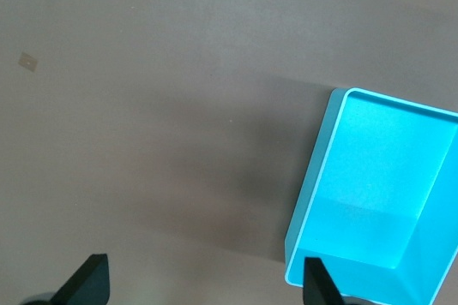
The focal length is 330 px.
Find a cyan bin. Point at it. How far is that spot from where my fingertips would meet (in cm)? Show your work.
Where the fingertips would meet: at (209, 265), depth ≈ 16.4 cm
Cyan bin: at (306, 204), depth ≈ 49.7 cm
Forward = object depth - fingertip depth = 49.7 - 16.4 = 33.3 cm
Right of the fingertips ≈ 12.4 cm
Down from the fingertips ≈ 3.0 cm
Straight-line distance = sqrt(forward^2 + right^2 + down^2) = sqrt(33.3^2 + 12.4^2 + 3.0^2) = 35.7 cm
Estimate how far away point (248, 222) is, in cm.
61.0
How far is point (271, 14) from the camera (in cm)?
51.4
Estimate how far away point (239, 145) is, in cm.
57.2
